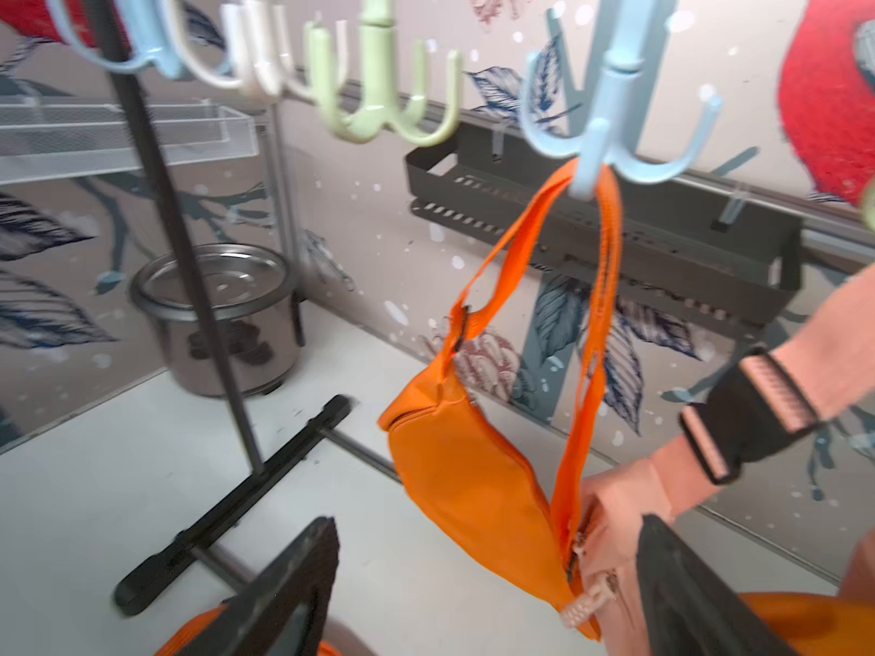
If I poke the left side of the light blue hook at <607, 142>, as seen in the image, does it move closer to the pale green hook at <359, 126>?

No.

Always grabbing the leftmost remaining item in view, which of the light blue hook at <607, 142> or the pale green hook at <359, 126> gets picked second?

The light blue hook.

